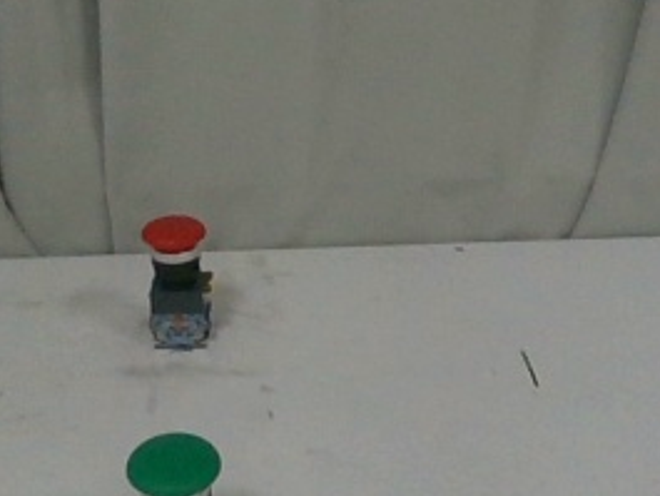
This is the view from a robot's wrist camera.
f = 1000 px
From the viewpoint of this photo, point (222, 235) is 70.8 centimetres away.
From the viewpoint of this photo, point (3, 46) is 60.8 centimetres away.
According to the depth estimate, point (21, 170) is 66.1 centimetres from the camera.
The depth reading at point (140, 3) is 60.3 centimetres.
